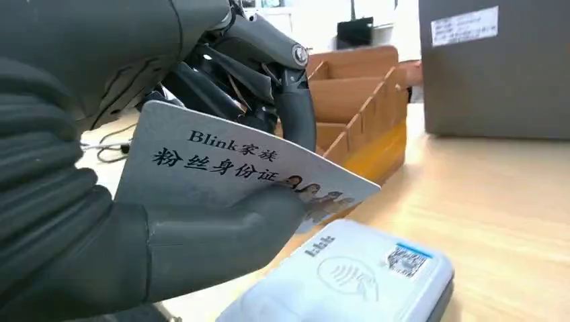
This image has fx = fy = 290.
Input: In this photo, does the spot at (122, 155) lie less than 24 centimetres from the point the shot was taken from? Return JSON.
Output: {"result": false}
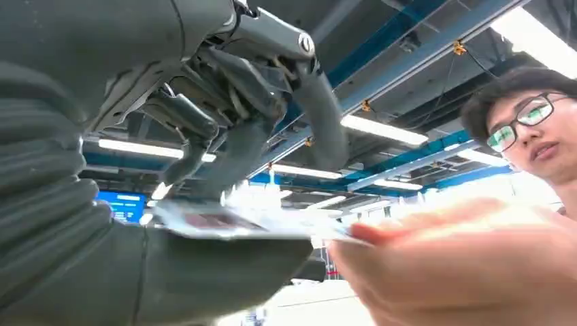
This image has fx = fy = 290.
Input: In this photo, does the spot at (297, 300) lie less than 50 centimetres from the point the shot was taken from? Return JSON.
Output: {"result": true}
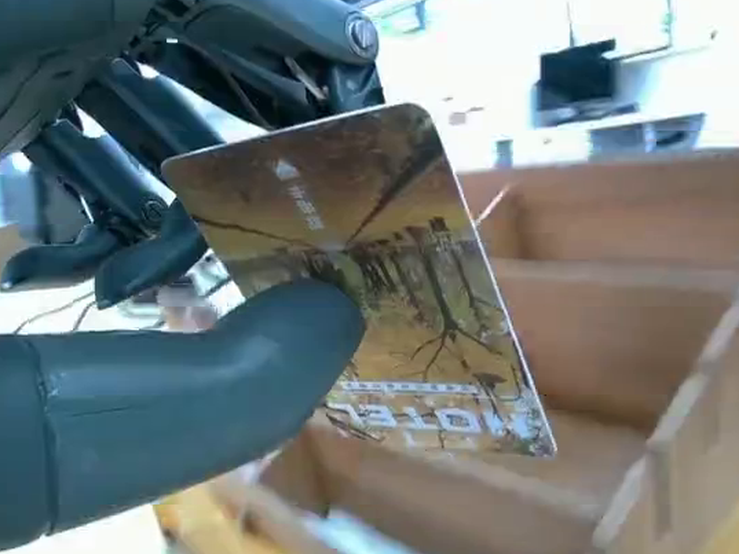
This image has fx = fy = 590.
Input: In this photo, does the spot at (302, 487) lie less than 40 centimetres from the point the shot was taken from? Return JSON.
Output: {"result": true}
